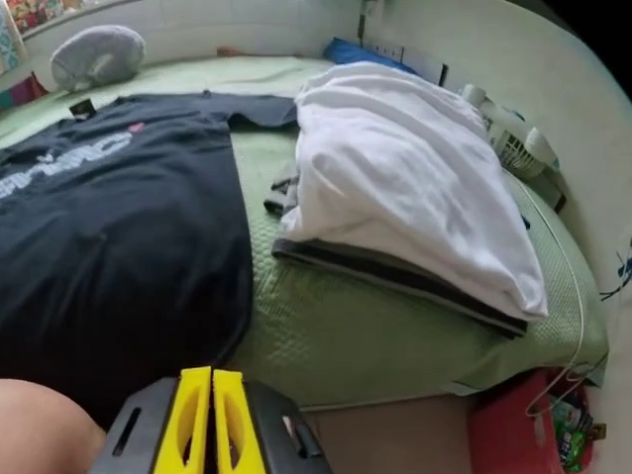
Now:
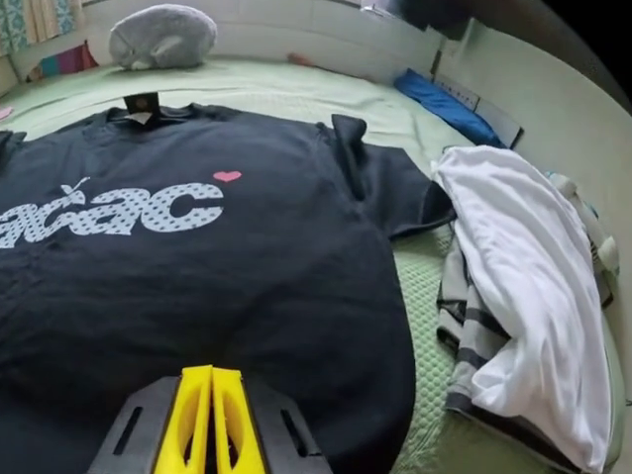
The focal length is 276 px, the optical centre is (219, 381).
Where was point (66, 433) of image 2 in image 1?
[1, 334]
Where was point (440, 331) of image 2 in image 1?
[267, 205]
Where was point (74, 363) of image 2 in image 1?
[9, 291]
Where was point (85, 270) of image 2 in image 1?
[21, 240]
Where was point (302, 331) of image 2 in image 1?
[143, 232]
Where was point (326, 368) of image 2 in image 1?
[157, 248]
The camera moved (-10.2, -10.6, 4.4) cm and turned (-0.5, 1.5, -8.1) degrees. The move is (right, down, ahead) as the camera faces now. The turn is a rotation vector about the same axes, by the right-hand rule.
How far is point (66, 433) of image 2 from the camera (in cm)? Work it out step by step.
Match in image 1: (1, 334)
Lens distortion: too large to triangulate
Depth ~ 15.5 cm
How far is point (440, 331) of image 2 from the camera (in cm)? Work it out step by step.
Match in image 1: (267, 205)
Lens distortion: too large to triangulate
Depth ~ 15.8 cm
